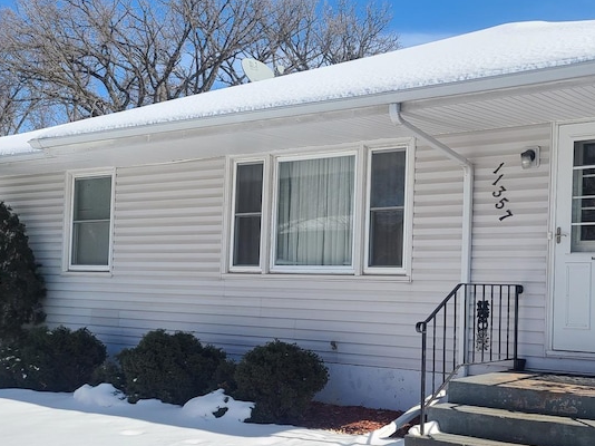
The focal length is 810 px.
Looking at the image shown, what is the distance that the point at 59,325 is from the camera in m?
11.0

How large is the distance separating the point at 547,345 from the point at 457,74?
243 centimetres

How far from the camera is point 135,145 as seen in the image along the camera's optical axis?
9.24 meters

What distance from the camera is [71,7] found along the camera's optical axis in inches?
1090

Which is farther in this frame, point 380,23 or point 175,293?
point 380,23

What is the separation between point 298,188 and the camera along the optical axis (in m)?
8.92

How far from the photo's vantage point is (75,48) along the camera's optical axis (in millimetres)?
27612

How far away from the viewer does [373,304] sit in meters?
8.01

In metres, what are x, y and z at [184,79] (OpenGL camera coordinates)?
(-3.72, 4.77, -28.01)

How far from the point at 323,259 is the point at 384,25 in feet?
70.6

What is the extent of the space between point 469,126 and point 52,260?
6.36 metres

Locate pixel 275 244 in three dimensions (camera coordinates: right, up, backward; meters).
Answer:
(-0.23, -0.24, -9.03)

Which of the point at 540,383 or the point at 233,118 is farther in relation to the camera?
the point at 233,118

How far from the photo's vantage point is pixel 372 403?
25.8 feet

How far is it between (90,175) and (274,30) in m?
18.4

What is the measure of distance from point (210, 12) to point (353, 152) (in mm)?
20862

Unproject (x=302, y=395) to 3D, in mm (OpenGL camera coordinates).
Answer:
(47, -1574, -7333)

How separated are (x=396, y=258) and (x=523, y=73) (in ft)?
8.71

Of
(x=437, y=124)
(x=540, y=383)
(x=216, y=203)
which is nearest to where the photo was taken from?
(x=540, y=383)

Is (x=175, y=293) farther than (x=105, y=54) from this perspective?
No

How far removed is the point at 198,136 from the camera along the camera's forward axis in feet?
27.9

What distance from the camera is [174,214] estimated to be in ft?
32.6

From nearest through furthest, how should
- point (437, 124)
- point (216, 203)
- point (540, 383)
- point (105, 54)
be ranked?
point (540, 383)
point (437, 124)
point (216, 203)
point (105, 54)
